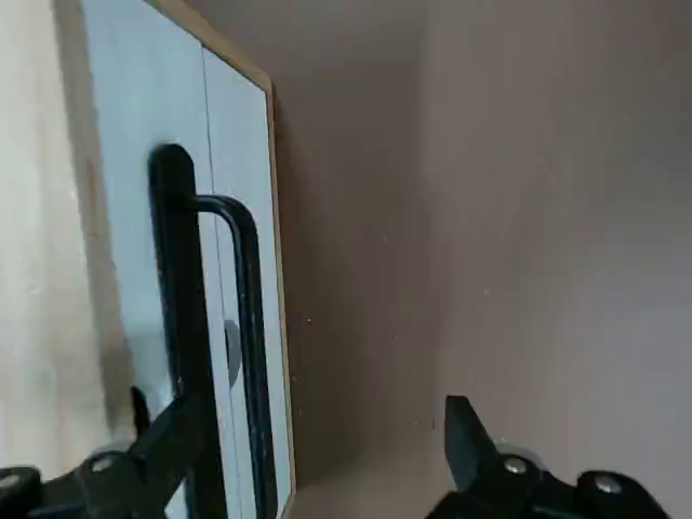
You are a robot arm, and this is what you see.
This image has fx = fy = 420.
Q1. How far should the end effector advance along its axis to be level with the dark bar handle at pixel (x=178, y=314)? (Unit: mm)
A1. 6

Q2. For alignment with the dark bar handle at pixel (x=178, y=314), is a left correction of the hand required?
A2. Yes.

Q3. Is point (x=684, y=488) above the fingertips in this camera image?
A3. No.

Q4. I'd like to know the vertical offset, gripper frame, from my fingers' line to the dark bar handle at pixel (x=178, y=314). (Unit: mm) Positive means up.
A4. 32

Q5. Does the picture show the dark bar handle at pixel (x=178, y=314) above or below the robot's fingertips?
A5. Above.

